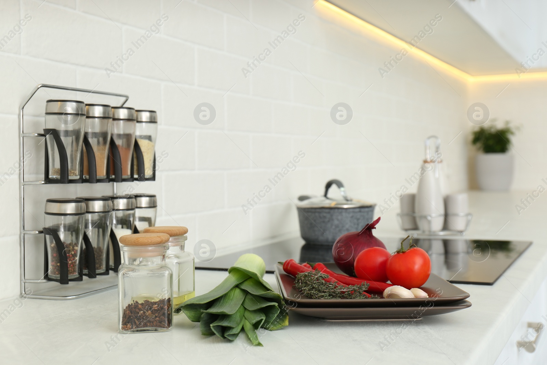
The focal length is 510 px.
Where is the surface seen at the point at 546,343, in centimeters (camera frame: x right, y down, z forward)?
(65, 38, 122)

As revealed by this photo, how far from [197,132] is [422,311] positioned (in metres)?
0.80

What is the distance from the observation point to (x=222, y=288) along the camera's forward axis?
0.66m

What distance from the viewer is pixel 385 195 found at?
240 cm

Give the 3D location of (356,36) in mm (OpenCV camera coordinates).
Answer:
(341, -600, 2100)

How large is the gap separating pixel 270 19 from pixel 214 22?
29 centimetres

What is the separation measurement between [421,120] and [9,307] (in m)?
2.43

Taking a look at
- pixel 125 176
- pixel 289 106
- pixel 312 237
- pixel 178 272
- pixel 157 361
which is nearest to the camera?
pixel 157 361

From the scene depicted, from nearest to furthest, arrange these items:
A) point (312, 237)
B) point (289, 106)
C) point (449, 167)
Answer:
point (312, 237) → point (289, 106) → point (449, 167)

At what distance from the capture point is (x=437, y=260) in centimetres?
113

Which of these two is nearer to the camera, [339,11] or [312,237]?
[312,237]

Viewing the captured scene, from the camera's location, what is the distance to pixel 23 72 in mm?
864

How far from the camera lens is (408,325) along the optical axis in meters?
0.66

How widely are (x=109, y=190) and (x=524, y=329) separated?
848mm

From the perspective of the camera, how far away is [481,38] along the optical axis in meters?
2.32

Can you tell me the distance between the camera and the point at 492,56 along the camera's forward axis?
2.82m

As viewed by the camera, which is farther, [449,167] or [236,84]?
[449,167]

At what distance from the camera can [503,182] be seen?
3555 mm

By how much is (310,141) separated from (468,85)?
2.41 metres

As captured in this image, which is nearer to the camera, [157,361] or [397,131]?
[157,361]

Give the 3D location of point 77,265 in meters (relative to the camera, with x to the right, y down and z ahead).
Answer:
(-0.31, 0.13, 0.82)

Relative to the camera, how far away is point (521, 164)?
3641mm

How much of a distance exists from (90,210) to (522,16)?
277cm
